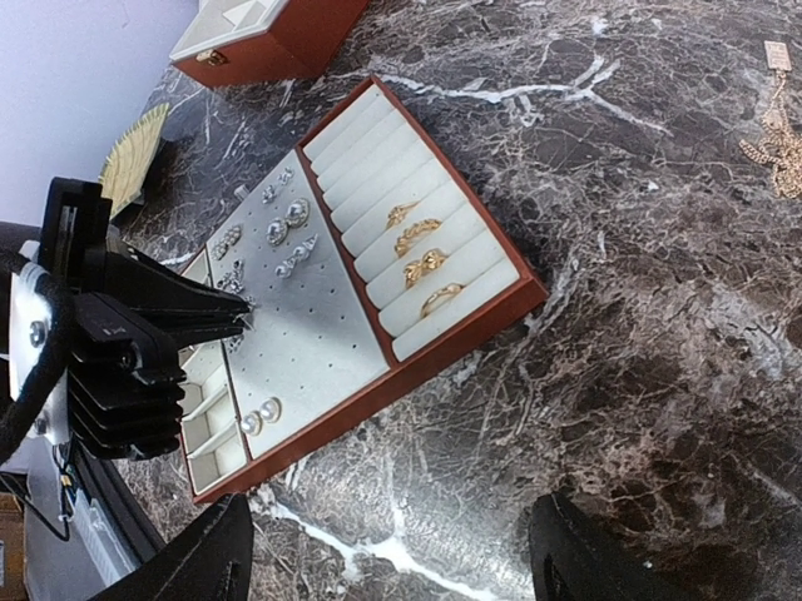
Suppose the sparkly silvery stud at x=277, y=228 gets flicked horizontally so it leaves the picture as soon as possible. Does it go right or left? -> left
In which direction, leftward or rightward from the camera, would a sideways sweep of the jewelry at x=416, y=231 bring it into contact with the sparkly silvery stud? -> leftward
